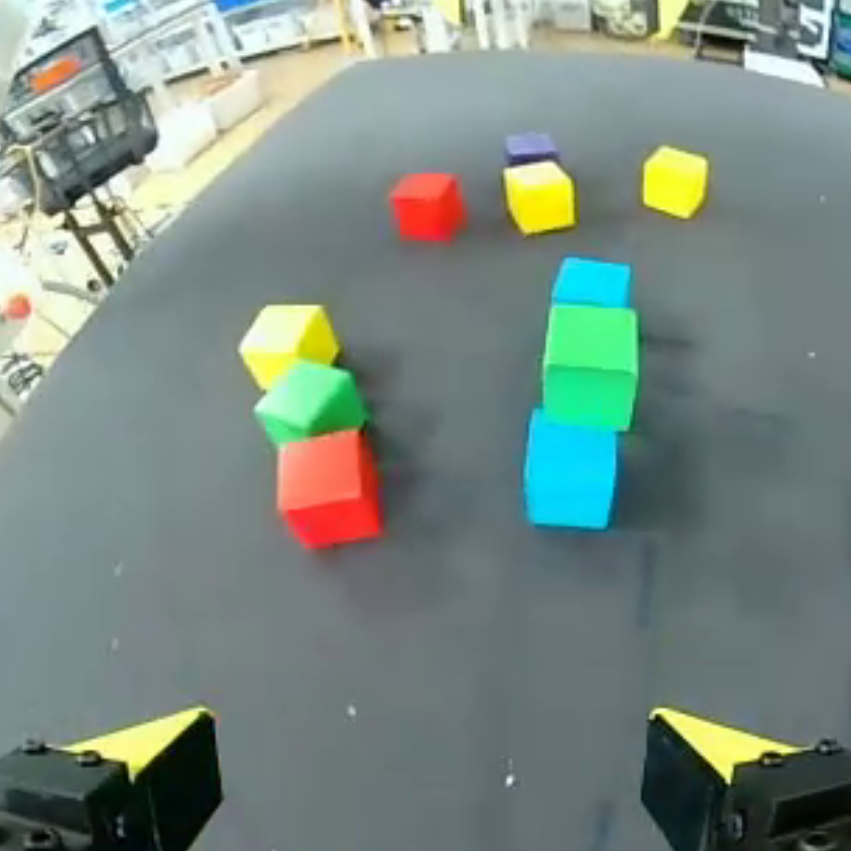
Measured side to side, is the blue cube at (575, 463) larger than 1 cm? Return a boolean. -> true
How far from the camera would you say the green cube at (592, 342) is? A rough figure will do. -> roughly 18 cm
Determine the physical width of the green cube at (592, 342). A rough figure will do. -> roughly 3 cm
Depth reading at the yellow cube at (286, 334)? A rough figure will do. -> roughly 25 cm
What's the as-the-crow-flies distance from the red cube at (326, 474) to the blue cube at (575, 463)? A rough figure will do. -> roughly 9 cm
